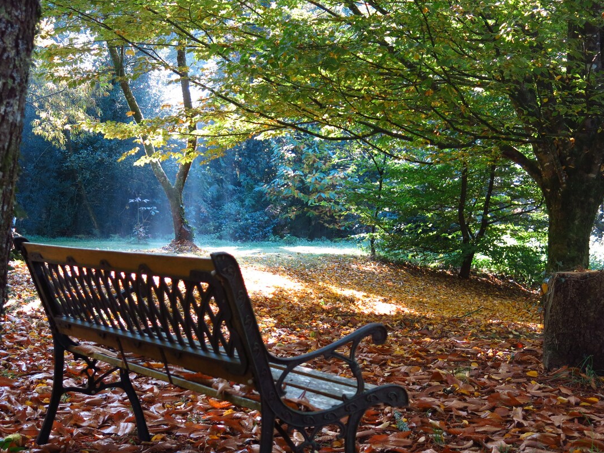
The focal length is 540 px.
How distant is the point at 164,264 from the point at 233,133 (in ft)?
17.5

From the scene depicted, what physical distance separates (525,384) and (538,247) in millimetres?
12374

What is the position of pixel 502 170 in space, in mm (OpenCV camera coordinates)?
(5236, -1454, 14212)

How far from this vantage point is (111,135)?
8.71 metres

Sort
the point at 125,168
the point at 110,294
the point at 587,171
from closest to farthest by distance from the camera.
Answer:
the point at 110,294 → the point at 587,171 → the point at 125,168

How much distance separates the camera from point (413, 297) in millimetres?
11821

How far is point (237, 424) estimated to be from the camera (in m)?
3.20

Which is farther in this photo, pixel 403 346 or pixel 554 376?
pixel 403 346

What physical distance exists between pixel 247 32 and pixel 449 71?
237 cm

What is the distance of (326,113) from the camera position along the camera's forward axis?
692 centimetres

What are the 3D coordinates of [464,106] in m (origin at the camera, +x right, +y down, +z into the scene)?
(1.87, -1.38, 6.29)

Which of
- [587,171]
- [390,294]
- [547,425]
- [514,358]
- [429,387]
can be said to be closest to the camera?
[547,425]

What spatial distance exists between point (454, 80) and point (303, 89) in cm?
173

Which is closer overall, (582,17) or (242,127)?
(582,17)

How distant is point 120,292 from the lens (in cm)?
259

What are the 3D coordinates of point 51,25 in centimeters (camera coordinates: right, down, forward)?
(-898, -721, 1968)

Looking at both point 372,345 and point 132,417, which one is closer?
point 132,417

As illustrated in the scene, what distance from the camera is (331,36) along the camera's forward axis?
5801 millimetres

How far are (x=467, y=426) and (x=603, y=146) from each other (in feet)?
19.0

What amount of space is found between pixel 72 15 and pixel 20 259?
612 cm

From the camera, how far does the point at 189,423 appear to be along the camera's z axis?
10.5 feet

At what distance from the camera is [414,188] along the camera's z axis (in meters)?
14.8

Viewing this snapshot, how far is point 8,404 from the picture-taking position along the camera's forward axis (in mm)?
3376
